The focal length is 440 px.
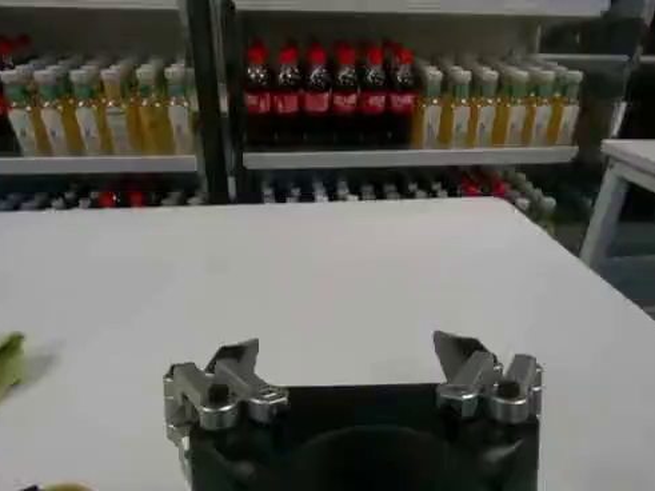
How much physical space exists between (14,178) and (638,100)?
2.47m

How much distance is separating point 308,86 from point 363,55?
0.16 meters

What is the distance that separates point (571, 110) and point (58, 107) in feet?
4.15

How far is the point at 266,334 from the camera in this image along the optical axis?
1.275 ft

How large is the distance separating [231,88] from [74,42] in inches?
21.52

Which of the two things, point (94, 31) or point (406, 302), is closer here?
point (406, 302)

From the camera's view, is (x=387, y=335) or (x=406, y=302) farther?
(x=406, y=302)

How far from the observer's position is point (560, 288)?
0.46 m

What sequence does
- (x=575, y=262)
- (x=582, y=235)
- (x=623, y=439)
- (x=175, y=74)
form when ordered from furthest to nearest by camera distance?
(x=582, y=235)
(x=175, y=74)
(x=575, y=262)
(x=623, y=439)

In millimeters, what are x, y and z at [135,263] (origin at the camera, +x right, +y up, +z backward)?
(-214, -20, -496)

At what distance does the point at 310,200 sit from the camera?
125.3cm

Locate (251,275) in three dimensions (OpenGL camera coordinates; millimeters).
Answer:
(-81, -32, -478)

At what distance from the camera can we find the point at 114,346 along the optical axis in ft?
1.22

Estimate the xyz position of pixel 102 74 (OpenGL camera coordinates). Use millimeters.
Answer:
(-521, 396, -1036)

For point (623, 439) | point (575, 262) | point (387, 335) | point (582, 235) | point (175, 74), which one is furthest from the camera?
point (582, 235)

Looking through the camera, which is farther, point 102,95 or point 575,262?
point 102,95

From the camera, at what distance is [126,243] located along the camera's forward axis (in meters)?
0.54

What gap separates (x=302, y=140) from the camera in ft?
3.72

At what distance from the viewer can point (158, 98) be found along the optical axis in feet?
3.51

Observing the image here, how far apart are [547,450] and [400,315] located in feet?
0.55

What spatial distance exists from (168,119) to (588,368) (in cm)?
102.7

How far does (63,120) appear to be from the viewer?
1057 millimetres

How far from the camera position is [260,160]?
3.606 ft
